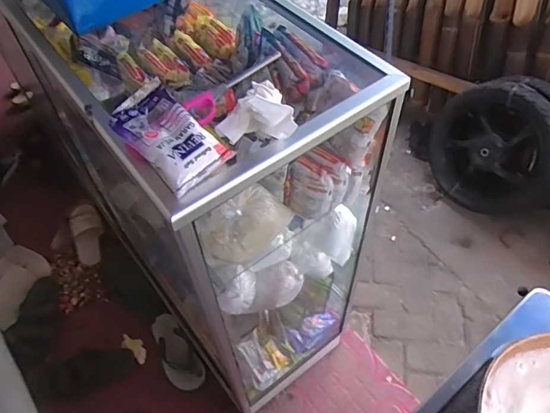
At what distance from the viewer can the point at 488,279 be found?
152.0cm

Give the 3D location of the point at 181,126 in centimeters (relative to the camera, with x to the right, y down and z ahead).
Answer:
(-10.8, -9.3, 52.7)

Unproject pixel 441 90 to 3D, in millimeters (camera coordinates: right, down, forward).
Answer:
(683, -474, 1885)

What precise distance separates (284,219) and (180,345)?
79.5 cm

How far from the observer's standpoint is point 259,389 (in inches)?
46.22

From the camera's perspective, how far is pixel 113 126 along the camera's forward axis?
0.520 metres

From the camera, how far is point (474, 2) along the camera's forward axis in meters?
1.648

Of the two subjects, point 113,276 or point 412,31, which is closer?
point 113,276

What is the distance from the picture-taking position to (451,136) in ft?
5.478

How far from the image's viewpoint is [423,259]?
5.375 ft

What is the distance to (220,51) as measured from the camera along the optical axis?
0.865 meters

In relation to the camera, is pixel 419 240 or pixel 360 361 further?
pixel 419 240

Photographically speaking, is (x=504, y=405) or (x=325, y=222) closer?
(x=504, y=405)

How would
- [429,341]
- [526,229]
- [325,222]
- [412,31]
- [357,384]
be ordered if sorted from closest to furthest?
[325,222]
[357,384]
[429,341]
[526,229]
[412,31]

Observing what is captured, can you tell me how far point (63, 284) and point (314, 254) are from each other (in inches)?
38.60

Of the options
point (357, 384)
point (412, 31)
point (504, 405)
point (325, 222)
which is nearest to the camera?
point (504, 405)

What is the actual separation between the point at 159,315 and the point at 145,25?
85.0 cm

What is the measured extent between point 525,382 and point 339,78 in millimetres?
465

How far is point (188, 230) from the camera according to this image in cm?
53.0

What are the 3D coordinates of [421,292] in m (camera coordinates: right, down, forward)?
(0.501, 0.295, 1.557)

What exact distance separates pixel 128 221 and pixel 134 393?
52.0cm

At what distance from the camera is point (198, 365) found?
1287mm

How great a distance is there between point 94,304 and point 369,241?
97.4 centimetres
